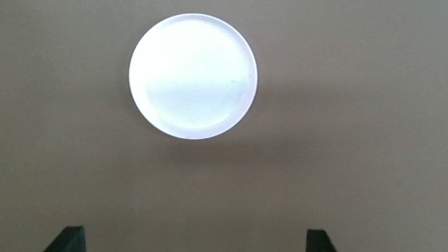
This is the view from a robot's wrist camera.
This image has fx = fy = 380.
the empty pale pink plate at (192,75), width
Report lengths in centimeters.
About 18.6 cm.
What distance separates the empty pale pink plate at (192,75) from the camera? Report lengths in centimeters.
I'd estimate 56.2 cm.
